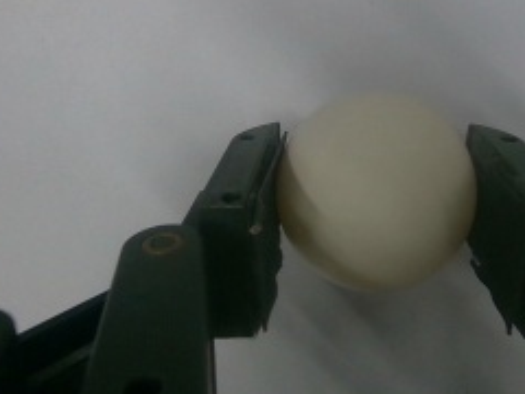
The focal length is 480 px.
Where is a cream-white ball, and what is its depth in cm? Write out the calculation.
Position in the image: (377, 191)
Edge pixels: (278, 191), (475, 191)
Apparent size = 475 - 278 = 197 px
Actual size: about 3.8 cm
Depth = focal length * actual size / apparent size = 480 * 3.8 / 197 = 9.3 cm
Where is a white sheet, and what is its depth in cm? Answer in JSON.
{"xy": [82, 7], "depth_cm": 12.6}
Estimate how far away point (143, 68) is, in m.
0.12
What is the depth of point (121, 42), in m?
0.12
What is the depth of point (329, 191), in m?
0.09
